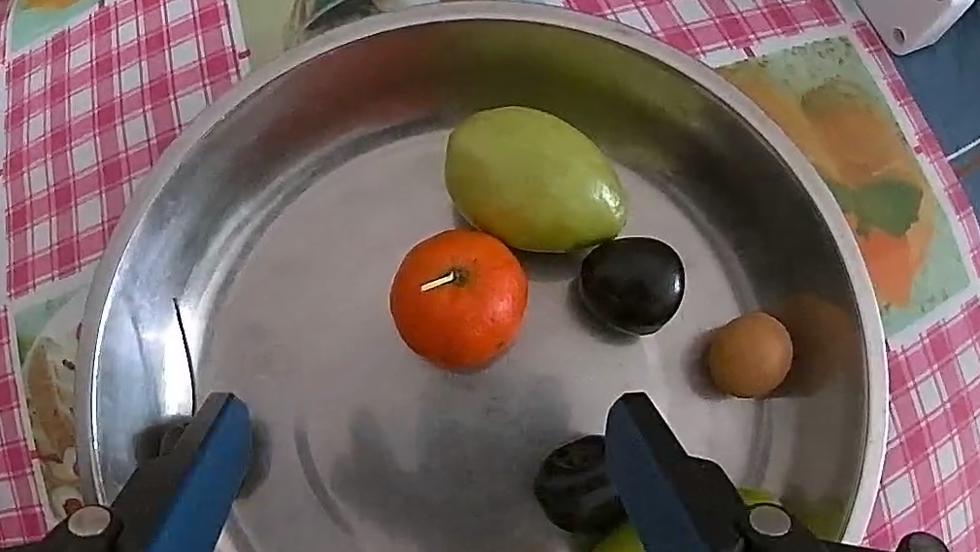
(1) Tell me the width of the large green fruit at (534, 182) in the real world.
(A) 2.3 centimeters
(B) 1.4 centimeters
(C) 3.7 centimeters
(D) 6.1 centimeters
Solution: C
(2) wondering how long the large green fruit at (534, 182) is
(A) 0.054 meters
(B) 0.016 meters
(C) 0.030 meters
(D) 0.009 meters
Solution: A
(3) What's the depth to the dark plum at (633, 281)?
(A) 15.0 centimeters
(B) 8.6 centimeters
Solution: A
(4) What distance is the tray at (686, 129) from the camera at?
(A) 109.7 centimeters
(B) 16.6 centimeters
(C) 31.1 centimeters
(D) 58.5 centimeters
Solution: B
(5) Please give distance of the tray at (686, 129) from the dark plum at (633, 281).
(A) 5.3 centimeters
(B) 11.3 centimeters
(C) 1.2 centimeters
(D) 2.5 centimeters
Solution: A
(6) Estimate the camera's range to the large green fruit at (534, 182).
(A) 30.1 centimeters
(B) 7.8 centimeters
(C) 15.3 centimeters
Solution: C
